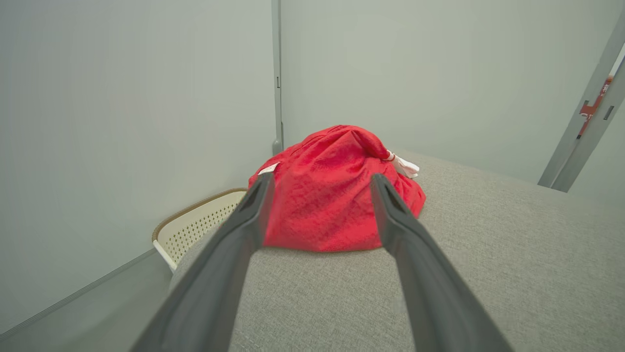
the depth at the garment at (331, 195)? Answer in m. around 0.262 m
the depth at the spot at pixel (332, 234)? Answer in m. around 0.266 m
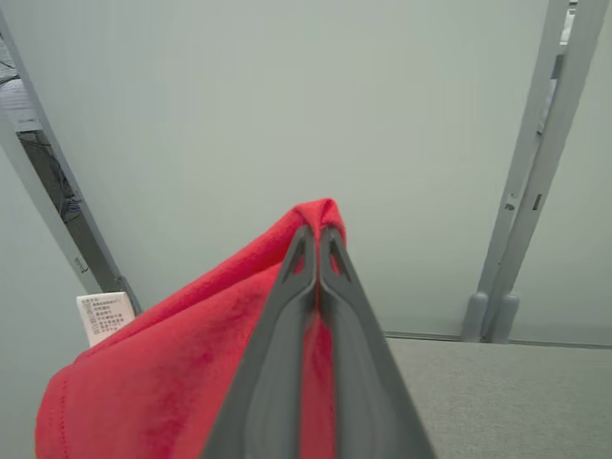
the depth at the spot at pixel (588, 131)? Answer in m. around 0.506 m
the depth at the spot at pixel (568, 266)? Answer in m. around 0.649 m
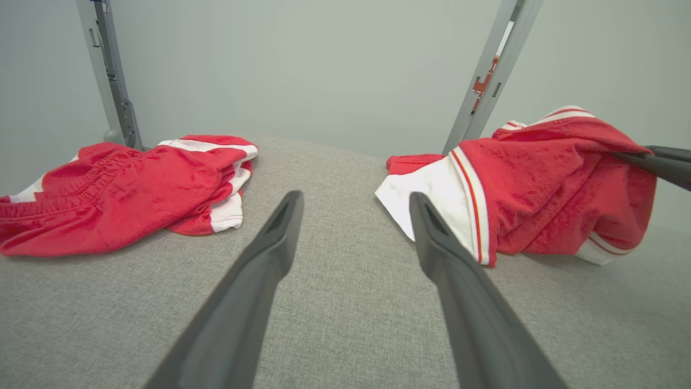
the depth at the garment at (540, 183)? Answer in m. around 0.257 m
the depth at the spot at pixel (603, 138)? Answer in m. around 0.241 m
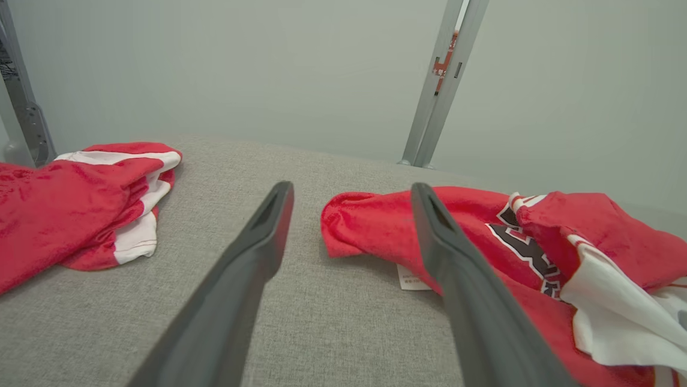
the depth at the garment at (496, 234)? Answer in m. around 0.239 m
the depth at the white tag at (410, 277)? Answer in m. around 0.255 m
